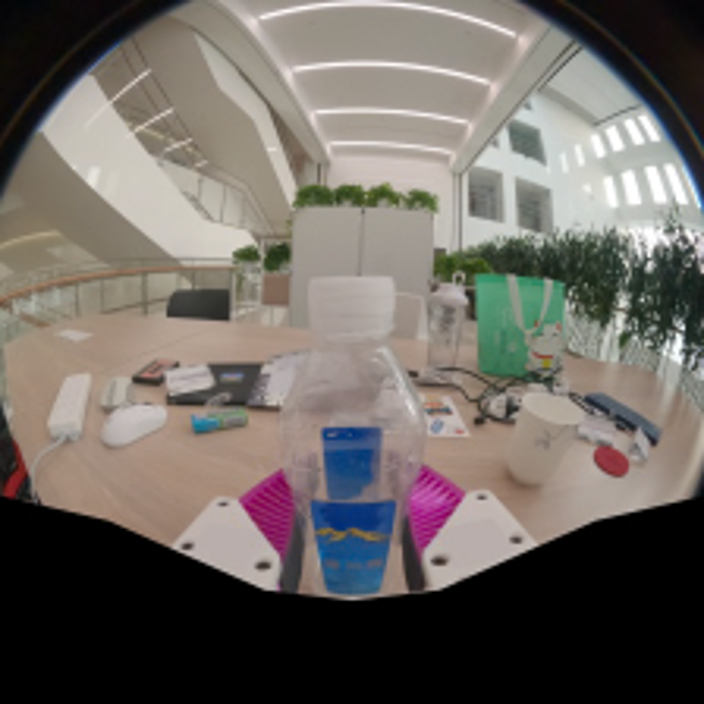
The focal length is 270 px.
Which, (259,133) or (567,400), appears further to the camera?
(259,133)

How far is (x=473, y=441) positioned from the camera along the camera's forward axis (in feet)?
1.150

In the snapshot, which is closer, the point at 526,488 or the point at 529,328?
the point at 526,488

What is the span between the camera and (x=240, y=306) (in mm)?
3510

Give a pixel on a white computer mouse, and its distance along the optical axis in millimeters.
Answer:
[133, 422], 272 millimeters

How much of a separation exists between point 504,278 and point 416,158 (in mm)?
7718

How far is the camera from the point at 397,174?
631.9 centimetres

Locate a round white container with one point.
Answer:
(548, 416)

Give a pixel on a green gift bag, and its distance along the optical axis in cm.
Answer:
(520, 315), 56.6 cm

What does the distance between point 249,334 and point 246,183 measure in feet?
17.992

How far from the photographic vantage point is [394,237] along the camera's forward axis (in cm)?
277.2

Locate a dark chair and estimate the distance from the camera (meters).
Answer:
[199, 306], 1.432 meters

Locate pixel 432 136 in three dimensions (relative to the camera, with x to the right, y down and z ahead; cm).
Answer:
(202.9, -553.2, 522.9)

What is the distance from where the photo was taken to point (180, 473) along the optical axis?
0.782 ft

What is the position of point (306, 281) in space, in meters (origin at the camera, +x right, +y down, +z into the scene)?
(-0.525, -0.768, 2.956)

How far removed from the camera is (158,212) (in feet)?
7.864

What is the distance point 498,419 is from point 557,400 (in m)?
0.156

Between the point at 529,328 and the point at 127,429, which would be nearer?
the point at 127,429

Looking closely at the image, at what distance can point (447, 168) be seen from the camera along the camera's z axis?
19.965ft

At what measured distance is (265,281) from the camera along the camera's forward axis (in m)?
3.042

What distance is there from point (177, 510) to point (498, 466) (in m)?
0.367
